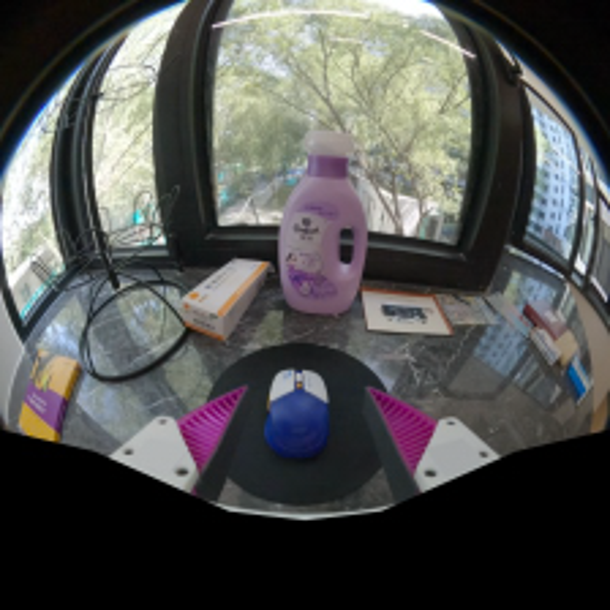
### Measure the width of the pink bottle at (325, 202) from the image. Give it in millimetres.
Roughly 111 mm.

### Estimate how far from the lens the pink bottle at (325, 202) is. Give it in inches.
Roughly 10.9 in.

